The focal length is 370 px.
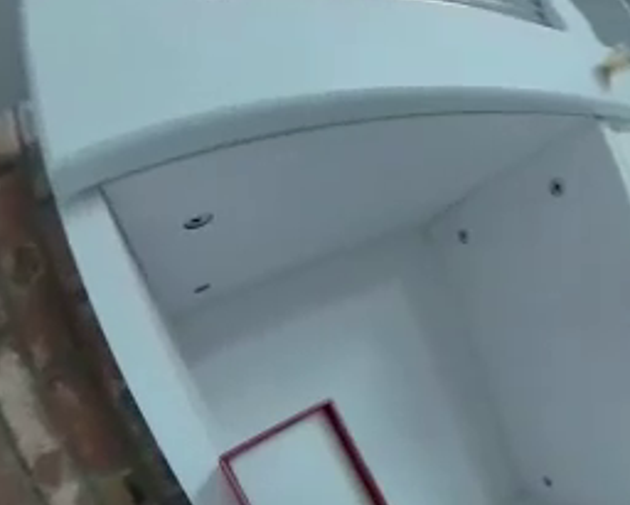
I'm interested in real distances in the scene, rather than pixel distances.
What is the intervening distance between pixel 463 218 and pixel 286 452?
36.0 centimetres

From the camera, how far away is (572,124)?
0.810 ft

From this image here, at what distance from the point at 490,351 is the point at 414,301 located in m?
0.109

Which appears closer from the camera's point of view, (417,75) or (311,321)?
(417,75)

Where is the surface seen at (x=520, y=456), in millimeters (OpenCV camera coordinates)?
(260, 245, 374)

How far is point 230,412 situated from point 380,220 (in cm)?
23.0

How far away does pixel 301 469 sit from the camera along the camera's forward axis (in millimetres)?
90

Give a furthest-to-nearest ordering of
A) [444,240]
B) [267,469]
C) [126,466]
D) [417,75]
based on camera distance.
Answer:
[444,240]
[126,466]
[417,75]
[267,469]

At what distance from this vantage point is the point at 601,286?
26.1cm

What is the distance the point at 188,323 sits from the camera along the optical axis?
35.9 cm

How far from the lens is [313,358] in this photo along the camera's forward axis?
36.9cm

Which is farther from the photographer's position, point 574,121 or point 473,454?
point 473,454

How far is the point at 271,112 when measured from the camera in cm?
13.8

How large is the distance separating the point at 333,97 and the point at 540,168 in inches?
9.42

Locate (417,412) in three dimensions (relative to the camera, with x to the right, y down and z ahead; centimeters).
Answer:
(11.1, 17.3, 37.5)

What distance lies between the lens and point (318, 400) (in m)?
0.354

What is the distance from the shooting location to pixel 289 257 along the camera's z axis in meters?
0.347

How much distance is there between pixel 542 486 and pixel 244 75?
498mm

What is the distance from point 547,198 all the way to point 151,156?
0.990 feet

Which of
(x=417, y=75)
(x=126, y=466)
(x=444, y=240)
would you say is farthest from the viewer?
(x=444, y=240)

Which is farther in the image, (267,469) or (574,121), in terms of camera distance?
(574,121)

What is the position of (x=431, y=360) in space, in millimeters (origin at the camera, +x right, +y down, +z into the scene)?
(133, 119, 402)

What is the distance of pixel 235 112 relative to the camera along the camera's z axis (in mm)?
131
